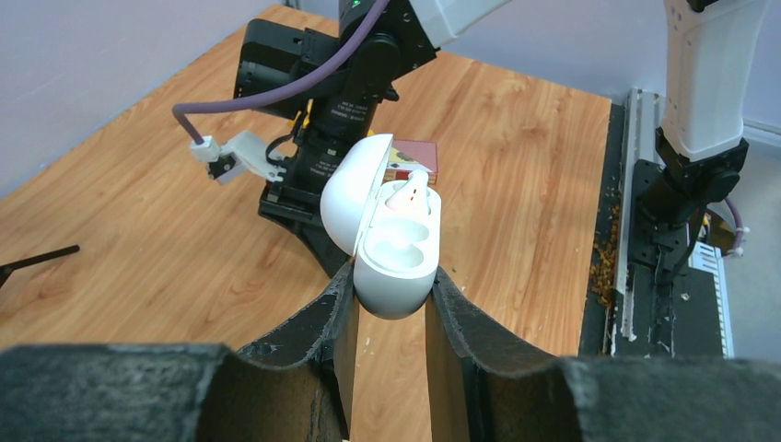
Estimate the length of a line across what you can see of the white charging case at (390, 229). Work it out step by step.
Real size ~ 5.3 cm
Edge pixels: (352, 149), (424, 300)
Size in the image = sqrt((424 - 352)**2 + (300 - 149)**2) = 167 px
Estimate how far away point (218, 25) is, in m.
0.723
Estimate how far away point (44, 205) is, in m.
0.491
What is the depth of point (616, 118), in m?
0.712
